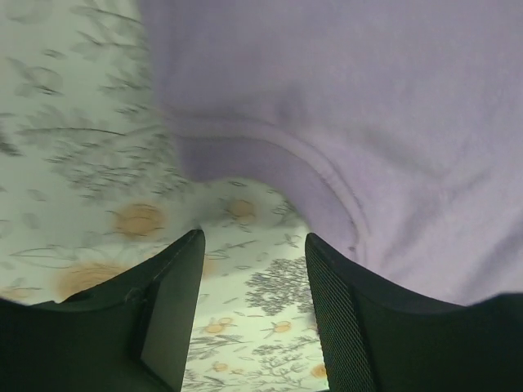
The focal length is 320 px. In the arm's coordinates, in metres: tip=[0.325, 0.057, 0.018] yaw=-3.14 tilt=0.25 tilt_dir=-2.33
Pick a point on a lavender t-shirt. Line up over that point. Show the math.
Lavender t-shirt: pixel (374, 109)
Where the gripper would land: (249, 227)
Offset right in the image ≈ 0.048 m
Offset up in the image ≈ 0.057 m
Image right, in the arm's axes = (cos(yaw), sin(yaw)) = (cos(-3.14), sin(-3.14)) = (-1.000, -0.002)
Image up, in the arm's axes = (-sin(yaw), cos(yaw)) = (0.002, -1.000)
Move = offset right × image right + offset up × image up = 0.048 × (-1.000, -0.002) + 0.057 × (0.002, -1.000) = (-0.048, -0.057) m
Goal = tip + move = (0.325, 0.057) + (-0.048, -0.057) = (0.277, 0.000) m
Length of the move = √((-0.048)² + (-0.057)²) = 0.075 m
Lined up to begin with (within 0.02 m)? 0.075 ≥ 0.02, so no
